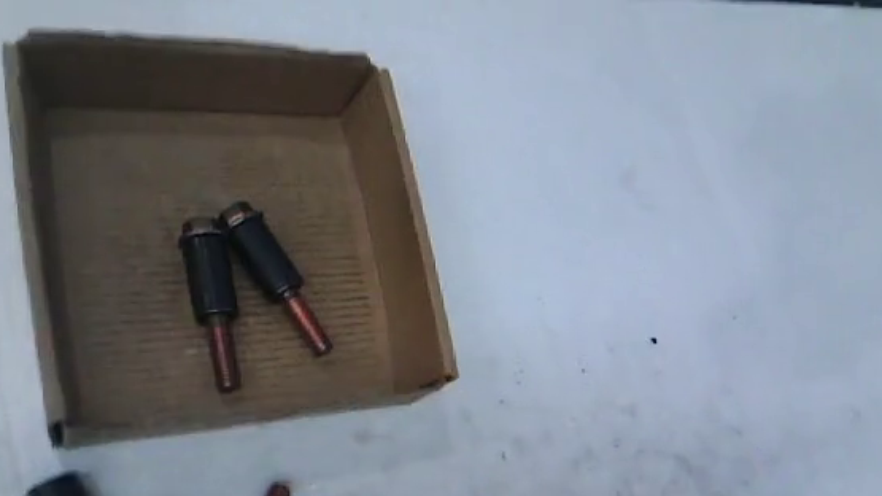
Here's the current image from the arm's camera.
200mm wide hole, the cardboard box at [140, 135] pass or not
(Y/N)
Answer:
Y
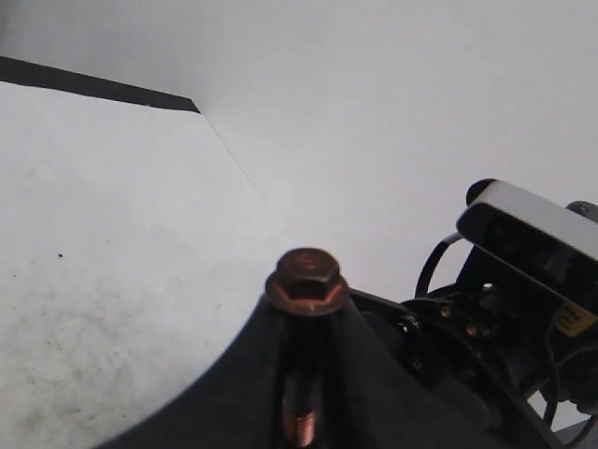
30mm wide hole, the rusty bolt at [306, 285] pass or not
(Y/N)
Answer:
Y
